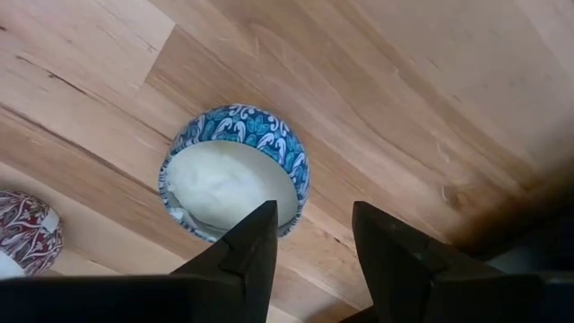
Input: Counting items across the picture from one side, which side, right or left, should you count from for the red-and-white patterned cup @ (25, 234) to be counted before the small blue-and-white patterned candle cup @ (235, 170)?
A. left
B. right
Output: A.
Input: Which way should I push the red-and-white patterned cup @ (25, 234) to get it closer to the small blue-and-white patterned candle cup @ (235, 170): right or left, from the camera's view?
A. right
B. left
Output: A.
